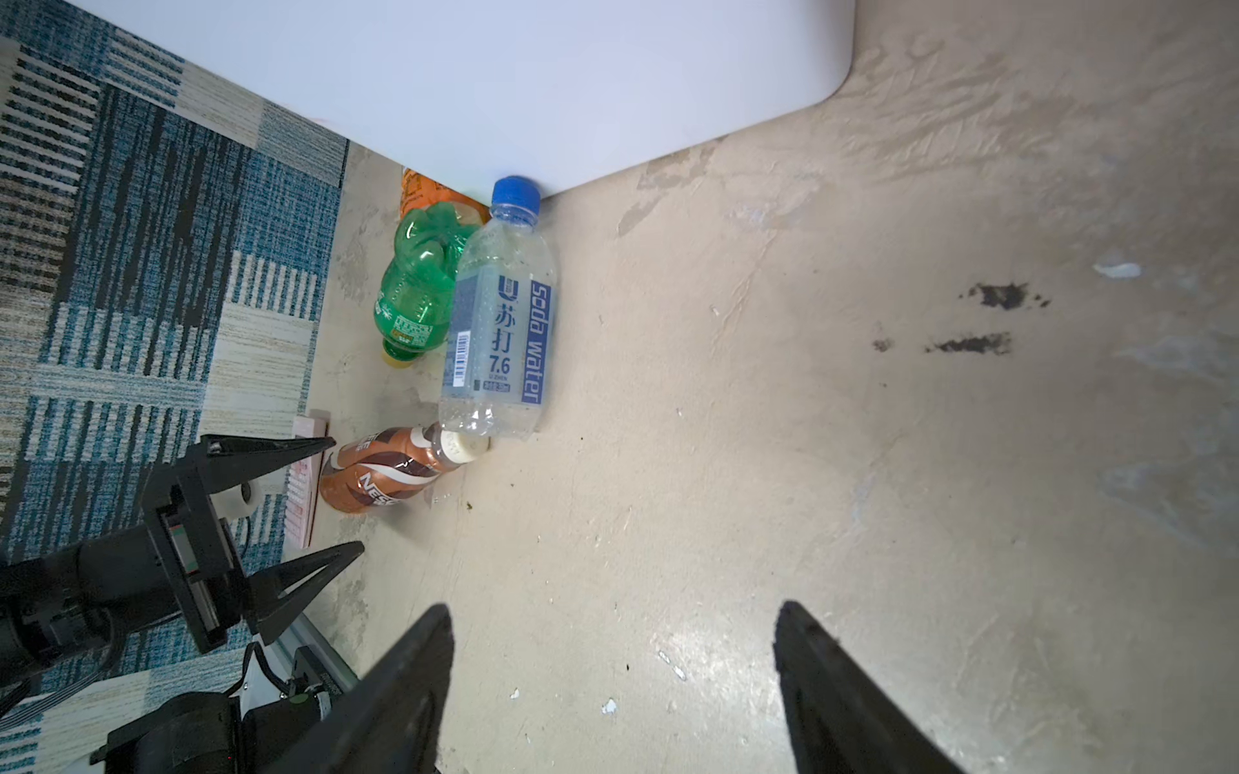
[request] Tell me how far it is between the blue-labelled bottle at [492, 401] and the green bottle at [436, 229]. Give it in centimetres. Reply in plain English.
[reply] The green bottle at [436, 229] lies at a distance from the blue-labelled bottle at [492, 401] of about 12.7 cm.
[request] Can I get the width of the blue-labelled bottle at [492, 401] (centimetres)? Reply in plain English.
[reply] A gripper closing on the blue-labelled bottle at [492, 401] needs an opening of about 6.4 cm.
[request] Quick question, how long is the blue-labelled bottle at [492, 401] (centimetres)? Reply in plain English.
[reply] A ruler laid along the blue-labelled bottle at [492, 401] would read about 16.1 cm.
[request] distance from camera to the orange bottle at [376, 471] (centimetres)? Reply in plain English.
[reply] From the lens, the orange bottle at [376, 471] is about 33.2 cm away.
